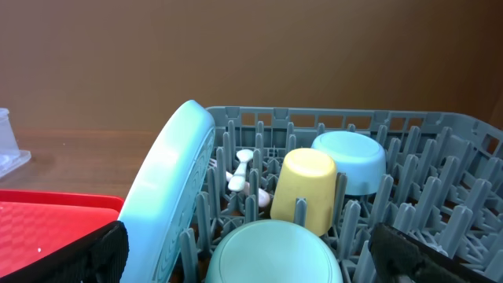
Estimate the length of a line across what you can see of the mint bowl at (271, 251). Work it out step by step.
Real span ≈ 9.0 cm
Edges: (214, 251), (331, 251)
Span in pixels = 331 - 214 = 117 px
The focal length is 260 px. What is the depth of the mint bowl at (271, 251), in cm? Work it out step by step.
Distance from the camera = focal length * real span / span in pixels = 260 * 9.0 / 117 = 20.0 cm
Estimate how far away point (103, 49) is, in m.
0.565
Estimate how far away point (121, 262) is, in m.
0.090
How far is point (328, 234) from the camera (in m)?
0.317
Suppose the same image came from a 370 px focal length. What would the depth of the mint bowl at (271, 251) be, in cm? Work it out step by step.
Distance from the camera = focal length * real span / span in pixels = 370 * 9.0 / 117 = 28.5 cm
